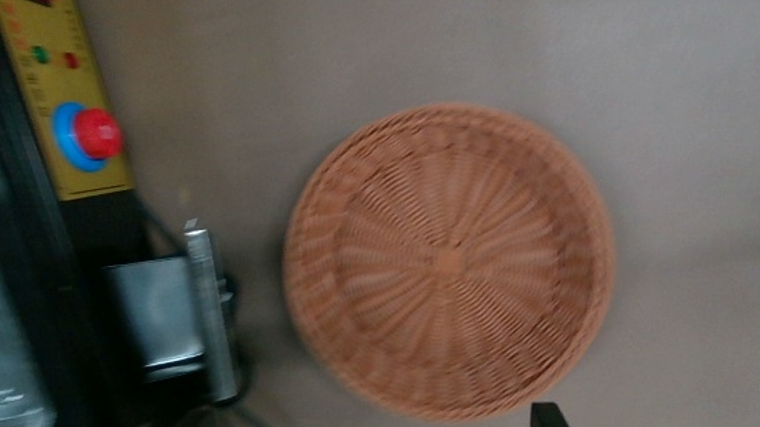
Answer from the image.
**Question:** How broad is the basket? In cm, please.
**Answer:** 29.2 cm

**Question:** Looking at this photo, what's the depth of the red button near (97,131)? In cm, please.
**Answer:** 45.0 cm

